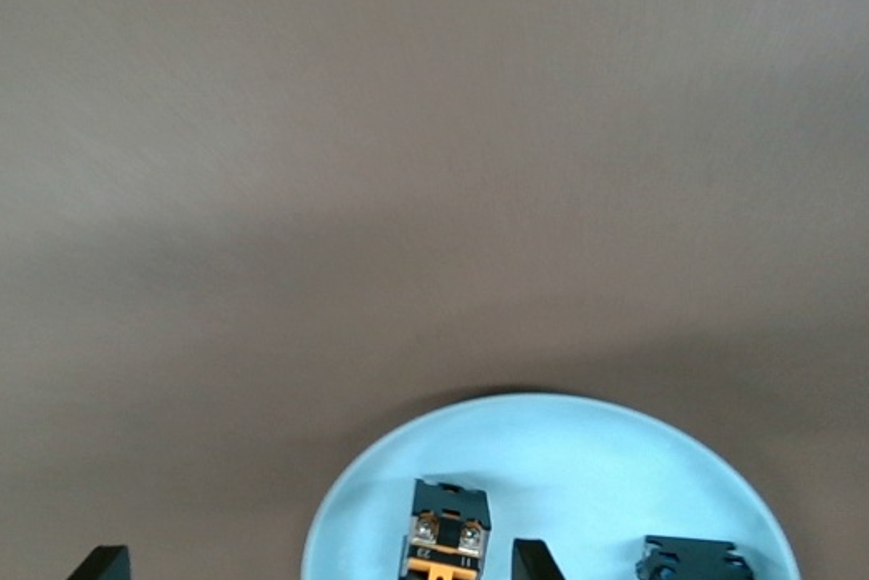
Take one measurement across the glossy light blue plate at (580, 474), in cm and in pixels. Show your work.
Real size: about 16.8 cm
Opposite edges: (303, 576), (769, 511)
Size in pixels = sqrt((769 - 303)^2 + (576 - 511)^2) = 471 px
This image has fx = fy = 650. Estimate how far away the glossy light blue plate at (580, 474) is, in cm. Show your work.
Distance = focal length * real size / size in pixels = 650 * 16.8 / 471 = 23.2 cm
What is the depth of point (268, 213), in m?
0.236
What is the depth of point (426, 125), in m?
0.217
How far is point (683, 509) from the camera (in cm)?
23.2
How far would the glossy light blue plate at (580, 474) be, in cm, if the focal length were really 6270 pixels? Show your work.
Distance = focal length * real size / size in pixels = 6270 * 16.8 / 471 = 223.6 cm
